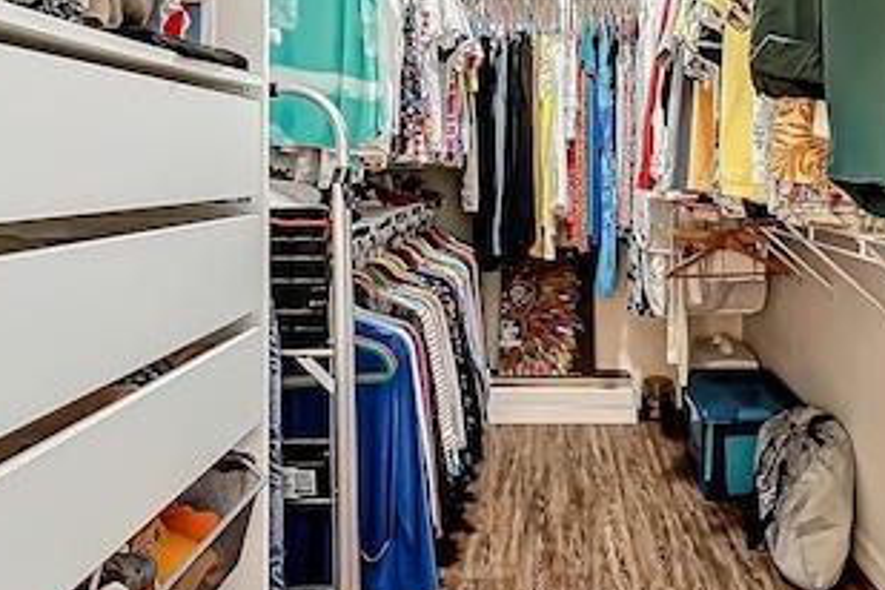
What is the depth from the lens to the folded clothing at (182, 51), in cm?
103.6
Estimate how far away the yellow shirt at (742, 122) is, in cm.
178.5
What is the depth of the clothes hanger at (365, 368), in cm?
202.3
